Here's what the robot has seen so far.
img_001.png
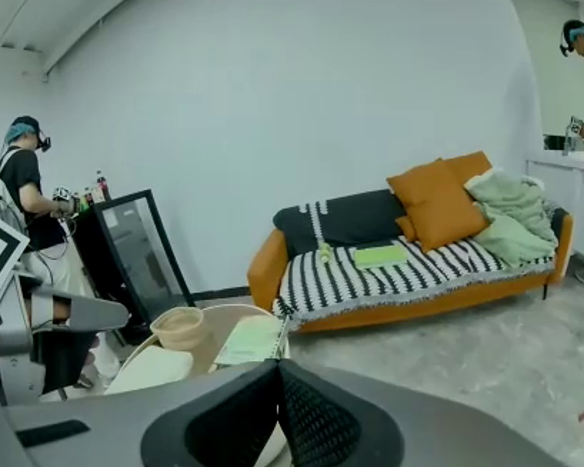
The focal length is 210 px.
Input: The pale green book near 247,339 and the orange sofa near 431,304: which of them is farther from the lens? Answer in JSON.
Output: {"value": "orange sofa"}
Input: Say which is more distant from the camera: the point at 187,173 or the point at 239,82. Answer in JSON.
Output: {"value": "point at 187,173"}
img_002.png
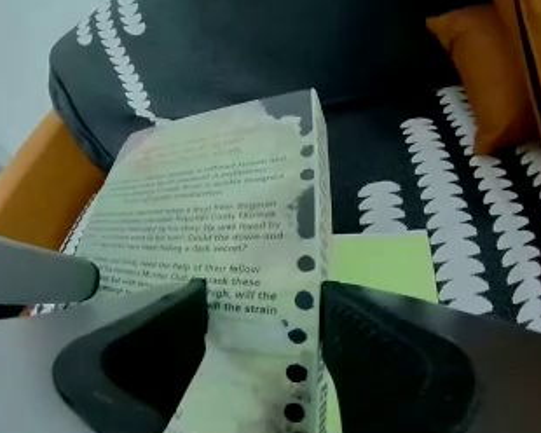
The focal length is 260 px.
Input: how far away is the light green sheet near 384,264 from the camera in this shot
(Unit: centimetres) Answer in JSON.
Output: {"value_cm": 21.0}
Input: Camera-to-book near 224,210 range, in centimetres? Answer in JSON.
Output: {"value_cm": 11.9}
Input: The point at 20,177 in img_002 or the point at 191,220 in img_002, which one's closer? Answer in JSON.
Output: {"value": "point at 191,220 in img_002"}
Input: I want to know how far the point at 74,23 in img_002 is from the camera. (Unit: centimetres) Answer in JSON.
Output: {"value_cm": 37.5}
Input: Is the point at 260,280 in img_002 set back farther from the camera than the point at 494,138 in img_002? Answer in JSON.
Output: {"value": false}
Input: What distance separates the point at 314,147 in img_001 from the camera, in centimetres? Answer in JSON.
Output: {"value_cm": 131.4}
